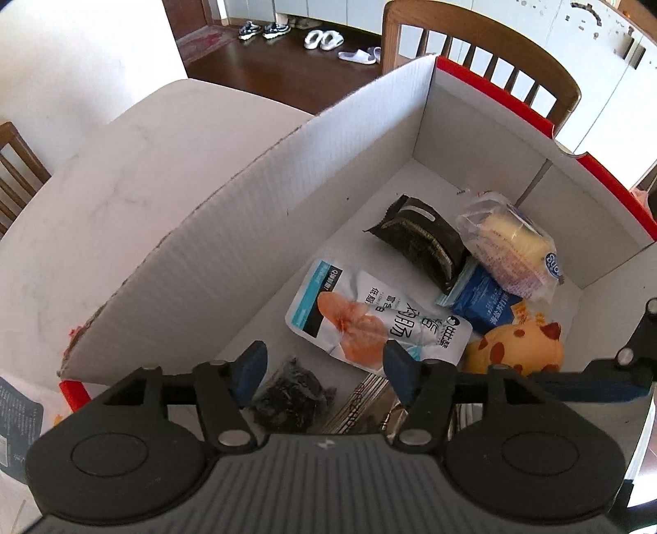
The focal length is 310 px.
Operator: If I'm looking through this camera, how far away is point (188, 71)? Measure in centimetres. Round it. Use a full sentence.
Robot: The estimated depth of point (188, 71) from the camera is 166 centimetres.
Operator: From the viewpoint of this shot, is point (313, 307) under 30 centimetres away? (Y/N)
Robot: Y
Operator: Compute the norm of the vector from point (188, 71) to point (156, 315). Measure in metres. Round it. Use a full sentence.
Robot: The straight-line distance between point (188, 71) and point (156, 315) is 2.29 metres.
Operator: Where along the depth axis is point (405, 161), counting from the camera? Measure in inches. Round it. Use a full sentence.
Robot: The distance between the lens and point (405, 161) is 10 inches.
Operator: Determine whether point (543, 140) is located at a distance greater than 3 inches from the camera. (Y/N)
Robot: Y
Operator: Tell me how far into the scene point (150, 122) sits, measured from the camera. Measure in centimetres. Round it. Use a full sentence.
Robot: The camera sees point (150, 122) at a depth of 30 centimetres.
